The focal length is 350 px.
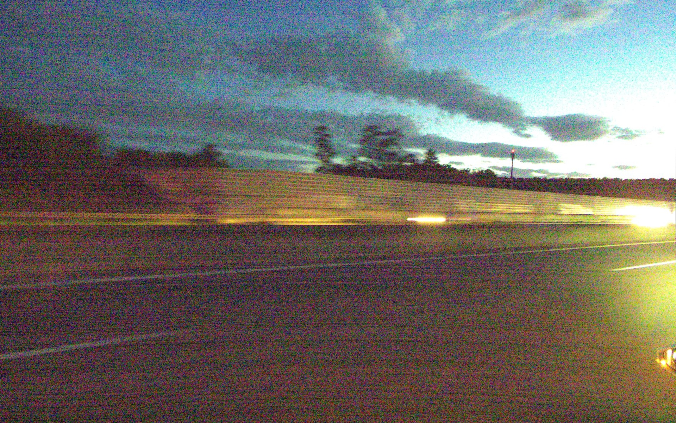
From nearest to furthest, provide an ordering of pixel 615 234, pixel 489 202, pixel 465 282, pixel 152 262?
pixel 465 282, pixel 152 262, pixel 615 234, pixel 489 202

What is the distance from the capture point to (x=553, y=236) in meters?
17.1

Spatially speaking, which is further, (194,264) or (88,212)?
(88,212)

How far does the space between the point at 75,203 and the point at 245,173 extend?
12.3 metres

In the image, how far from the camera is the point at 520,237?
1568cm

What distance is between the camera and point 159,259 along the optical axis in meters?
8.26

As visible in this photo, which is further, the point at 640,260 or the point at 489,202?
the point at 489,202

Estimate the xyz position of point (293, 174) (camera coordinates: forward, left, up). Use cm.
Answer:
(3060, 419, 334)

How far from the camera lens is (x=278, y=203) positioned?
30.0 meters

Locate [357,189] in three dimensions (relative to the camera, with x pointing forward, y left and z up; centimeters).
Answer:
(3415, -170, 237)

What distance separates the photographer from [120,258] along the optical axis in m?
7.87

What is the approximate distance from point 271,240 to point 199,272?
7.87ft

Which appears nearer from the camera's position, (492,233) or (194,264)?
(194,264)

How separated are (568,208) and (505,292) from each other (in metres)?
58.8

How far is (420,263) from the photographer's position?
32.8 ft

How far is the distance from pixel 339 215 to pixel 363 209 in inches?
145

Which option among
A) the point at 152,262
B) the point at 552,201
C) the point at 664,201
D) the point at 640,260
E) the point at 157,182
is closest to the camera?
the point at 152,262

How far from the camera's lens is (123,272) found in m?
7.48

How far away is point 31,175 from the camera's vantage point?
25.2 metres

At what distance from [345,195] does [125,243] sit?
25974 mm

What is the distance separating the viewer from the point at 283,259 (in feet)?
32.0

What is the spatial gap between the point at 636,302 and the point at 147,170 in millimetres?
32030

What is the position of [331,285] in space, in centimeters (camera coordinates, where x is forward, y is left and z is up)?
(677, 18, -134)
